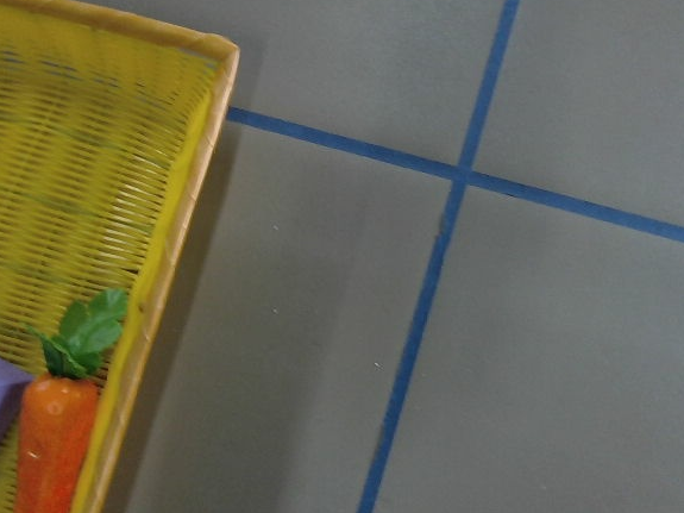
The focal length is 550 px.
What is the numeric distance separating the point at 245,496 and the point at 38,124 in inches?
11.44

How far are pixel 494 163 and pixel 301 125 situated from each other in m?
0.135

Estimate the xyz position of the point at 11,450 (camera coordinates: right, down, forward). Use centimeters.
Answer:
(-21.7, 12.7, 35.6)

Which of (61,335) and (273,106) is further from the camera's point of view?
(273,106)

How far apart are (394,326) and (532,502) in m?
0.147

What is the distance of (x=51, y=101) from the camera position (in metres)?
0.380

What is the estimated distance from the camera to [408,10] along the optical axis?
390 millimetres

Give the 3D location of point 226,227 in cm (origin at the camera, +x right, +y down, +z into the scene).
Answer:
(-7.9, -2.0, 37.8)

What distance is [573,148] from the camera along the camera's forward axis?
14.94 inches

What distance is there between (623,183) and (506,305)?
116 mm

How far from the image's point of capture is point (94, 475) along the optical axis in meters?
0.308

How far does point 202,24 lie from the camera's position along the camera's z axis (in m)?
0.392

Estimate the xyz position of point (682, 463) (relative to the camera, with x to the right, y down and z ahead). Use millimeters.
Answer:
(225, 137, 361)

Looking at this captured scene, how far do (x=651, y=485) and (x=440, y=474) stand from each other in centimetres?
13.8

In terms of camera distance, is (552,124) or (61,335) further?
(552,124)

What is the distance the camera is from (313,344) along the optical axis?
371mm

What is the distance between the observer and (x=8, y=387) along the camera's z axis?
1.076 feet

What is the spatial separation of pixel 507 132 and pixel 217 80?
196 millimetres

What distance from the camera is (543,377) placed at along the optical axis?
367 mm

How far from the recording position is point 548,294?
37.2 cm
